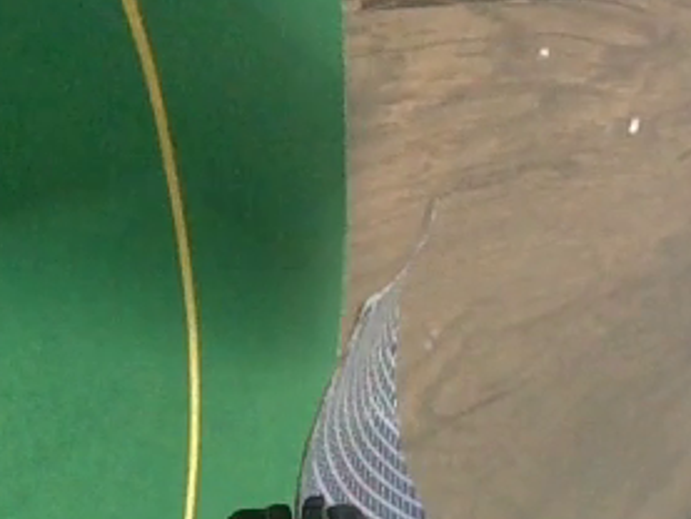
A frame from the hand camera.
**Of point <535, 323> and point <632, 335>, is the latter farther from the camera?
[a] Yes
[b] No**
[a]

**Let me know the depth of point <290, 81>.
[a] 2 inches
[b] 6 inches
[c] 3 inches**
[b]

**Give the depth of point <120, 298> relative to the camera.
[a] 10 inches
[b] 5 inches
[c] 3 inches
[d] 18 inches**
[b]

